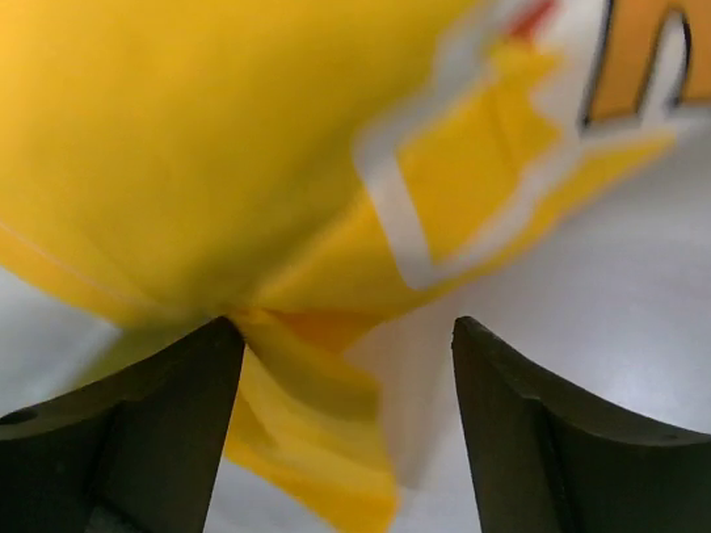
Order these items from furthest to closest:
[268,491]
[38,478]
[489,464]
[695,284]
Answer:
1. [268,491]
2. [695,284]
3. [489,464]
4. [38,478]

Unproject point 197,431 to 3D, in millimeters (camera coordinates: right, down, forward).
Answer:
(-34, 35, 112)

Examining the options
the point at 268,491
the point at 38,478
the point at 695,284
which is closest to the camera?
the point at 38,478

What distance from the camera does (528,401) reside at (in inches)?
3.33

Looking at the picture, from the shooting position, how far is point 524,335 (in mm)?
227

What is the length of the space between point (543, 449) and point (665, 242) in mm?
164

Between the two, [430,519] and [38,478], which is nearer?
[38,478]

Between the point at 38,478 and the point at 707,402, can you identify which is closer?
the point at 38,478

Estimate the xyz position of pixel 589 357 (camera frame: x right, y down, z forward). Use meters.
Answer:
(0.101, 0.039, 0.220)

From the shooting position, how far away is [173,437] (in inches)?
3.86

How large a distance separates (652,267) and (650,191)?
0.101 feet

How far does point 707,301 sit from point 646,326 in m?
0.03

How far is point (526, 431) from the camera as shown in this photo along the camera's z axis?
80mm

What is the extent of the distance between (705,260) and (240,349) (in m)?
0.18

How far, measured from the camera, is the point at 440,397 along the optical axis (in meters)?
0.25

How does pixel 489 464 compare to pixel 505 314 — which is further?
pixel 505 314

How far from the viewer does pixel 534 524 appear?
77 mm

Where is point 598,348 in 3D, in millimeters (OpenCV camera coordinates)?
(104, 35, 218)

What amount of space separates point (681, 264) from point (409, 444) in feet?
0.48

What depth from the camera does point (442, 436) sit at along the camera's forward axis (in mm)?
250

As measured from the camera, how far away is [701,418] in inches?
8.27

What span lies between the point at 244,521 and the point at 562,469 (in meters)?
0.28

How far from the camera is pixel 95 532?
0.234 feet
